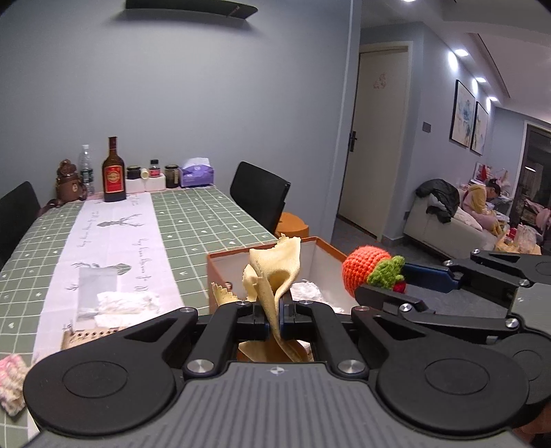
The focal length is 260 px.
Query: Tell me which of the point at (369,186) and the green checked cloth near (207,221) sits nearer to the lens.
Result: The green checked cloth near (207,221) is nearer the lens.
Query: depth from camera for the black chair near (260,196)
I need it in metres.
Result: I'd estimate 0.899 metres.
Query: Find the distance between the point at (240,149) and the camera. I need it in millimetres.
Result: 1242 millimetres from the camera.
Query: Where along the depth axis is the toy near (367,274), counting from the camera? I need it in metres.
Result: I'd say 0.166 metres.
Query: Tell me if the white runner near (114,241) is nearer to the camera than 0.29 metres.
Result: no
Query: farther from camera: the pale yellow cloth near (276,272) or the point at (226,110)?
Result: My answer is the point at (226,110).
